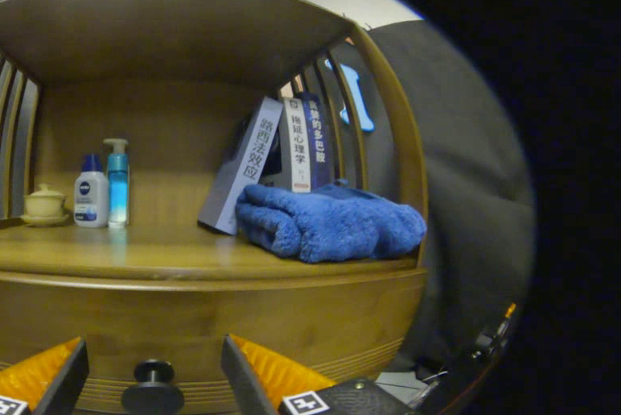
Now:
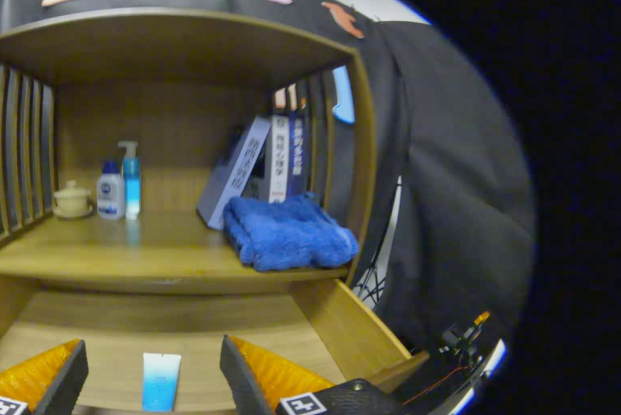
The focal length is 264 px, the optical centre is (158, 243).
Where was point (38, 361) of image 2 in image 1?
on the gripper
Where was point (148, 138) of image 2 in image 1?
[141, 139]
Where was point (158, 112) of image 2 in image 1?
[151, 110]
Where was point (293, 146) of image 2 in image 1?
[311, 129]
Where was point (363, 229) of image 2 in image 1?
[424, 207]
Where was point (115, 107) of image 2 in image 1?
[104, 106]
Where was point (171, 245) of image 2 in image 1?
[166, 244]
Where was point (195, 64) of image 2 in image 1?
[192, 50]
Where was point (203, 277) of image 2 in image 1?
[221, 272]
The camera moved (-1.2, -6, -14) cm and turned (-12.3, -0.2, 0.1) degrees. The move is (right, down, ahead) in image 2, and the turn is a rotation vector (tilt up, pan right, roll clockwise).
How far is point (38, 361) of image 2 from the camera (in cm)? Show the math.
In image 1: it moves with the camera, so can't triangulate
Estimated depth ≈ 10.7 cm
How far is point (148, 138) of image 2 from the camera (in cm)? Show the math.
In image 1: (141, 139)
Lens distortion: too large to triangulate
Estimated depth ≈ 56.8 cm
